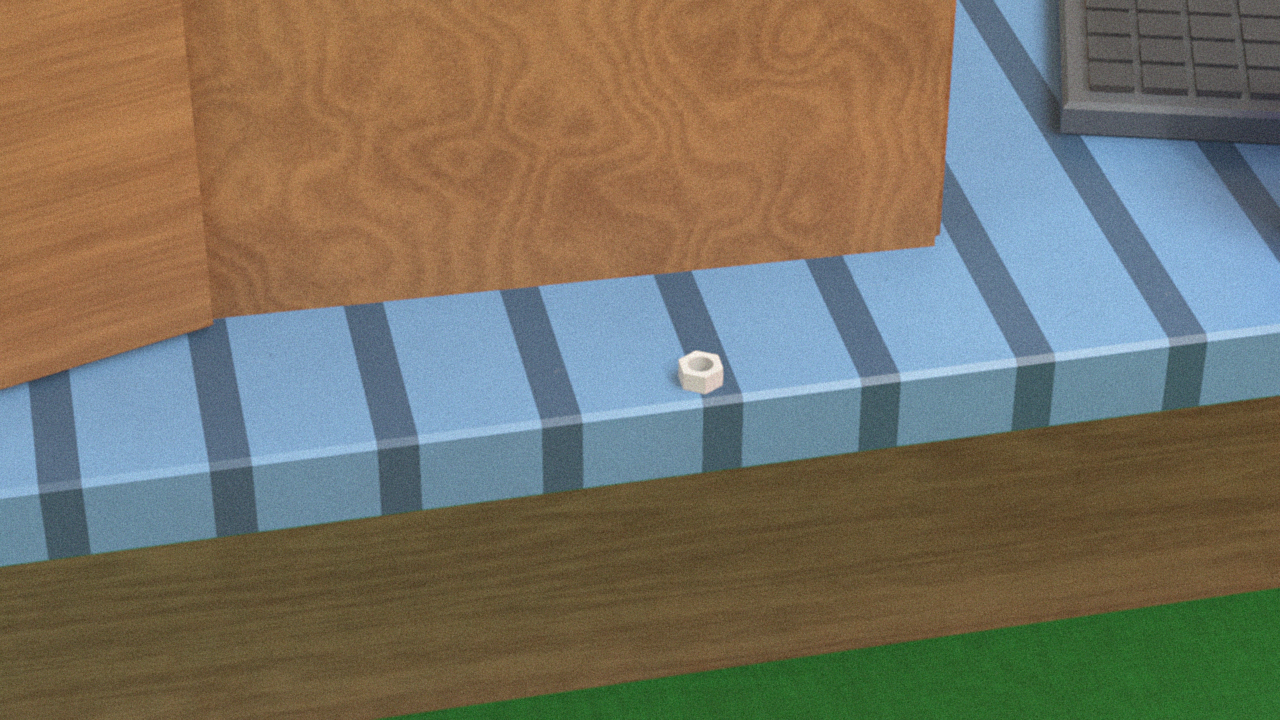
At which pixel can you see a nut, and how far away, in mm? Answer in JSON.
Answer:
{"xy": [700, 372], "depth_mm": 962}

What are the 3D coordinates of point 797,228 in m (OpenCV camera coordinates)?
(0.053, -0.044, 1.018)

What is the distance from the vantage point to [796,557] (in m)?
2.125

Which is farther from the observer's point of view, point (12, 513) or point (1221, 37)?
point (1221, 37)

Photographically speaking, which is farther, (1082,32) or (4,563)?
(1082,32)

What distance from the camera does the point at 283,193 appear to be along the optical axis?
97.4 cm

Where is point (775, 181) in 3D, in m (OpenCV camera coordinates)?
(0.045, -0.059, 1.006)

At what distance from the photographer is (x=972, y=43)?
114.4 centimetres

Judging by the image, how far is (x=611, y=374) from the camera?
0.972 meters

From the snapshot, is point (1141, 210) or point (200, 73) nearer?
point (200, 73)

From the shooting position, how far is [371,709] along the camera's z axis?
2121 millimetres

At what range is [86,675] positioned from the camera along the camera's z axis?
2049 millimetres

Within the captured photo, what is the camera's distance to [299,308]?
1.001 meters

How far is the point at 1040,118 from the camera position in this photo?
110.0cm

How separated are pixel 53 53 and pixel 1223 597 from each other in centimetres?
148.3

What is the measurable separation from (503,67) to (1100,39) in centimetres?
26.2

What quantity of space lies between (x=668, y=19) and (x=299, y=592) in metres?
1.142

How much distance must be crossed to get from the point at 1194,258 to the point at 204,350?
33.3 centimetres
